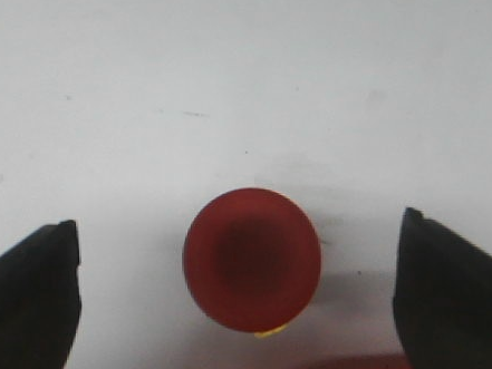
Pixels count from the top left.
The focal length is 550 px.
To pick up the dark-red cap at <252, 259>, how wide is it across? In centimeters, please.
Close to 3.7 centimeters.
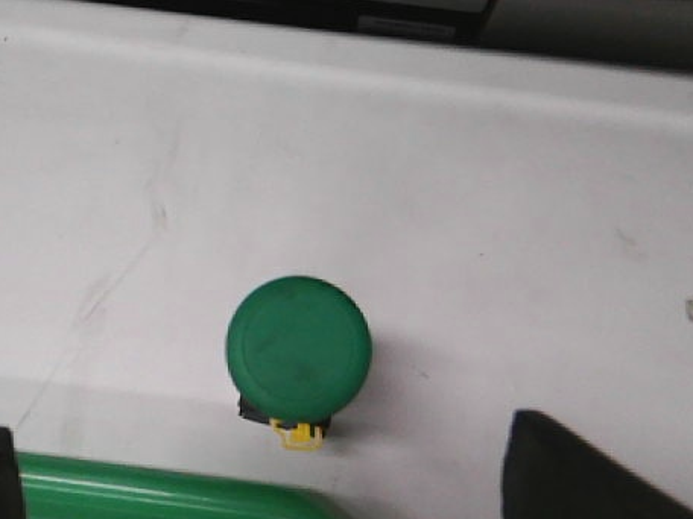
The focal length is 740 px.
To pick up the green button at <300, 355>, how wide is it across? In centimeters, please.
Close to 3.6 centimeters.
